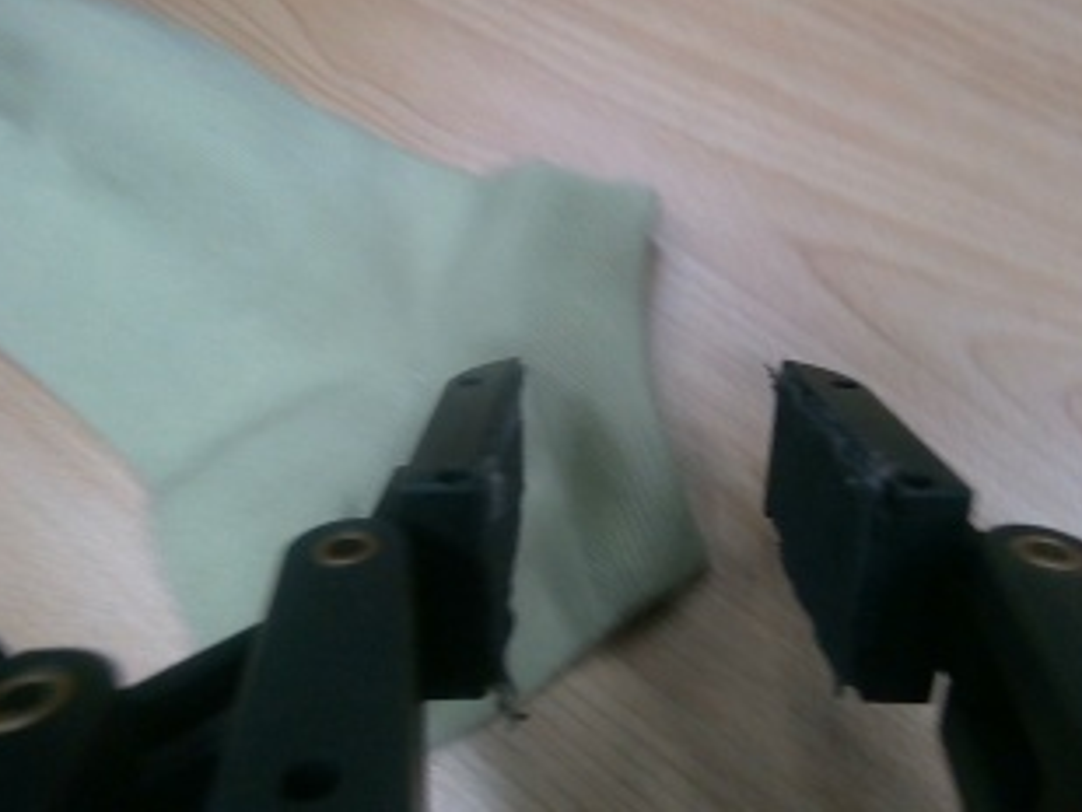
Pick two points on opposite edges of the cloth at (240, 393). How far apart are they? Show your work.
True size ≈ 8.9 cm
Edge pixels: (172, 587), (336, 122)
Size in the image = √((336 − 172)² + (587 − 122)²) = 493 px
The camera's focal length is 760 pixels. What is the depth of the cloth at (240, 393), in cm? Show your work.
Depth = focal length × true size / size in the image = 760 × 8.9 / 493 = 13.7 cm
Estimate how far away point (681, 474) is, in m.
0.117
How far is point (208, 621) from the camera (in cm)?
11.3
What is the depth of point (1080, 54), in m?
0.138
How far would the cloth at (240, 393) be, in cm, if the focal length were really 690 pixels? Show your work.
Depth = focal length × true size / size in the image = 690 × 8.9 / 493 = 12.5 cm
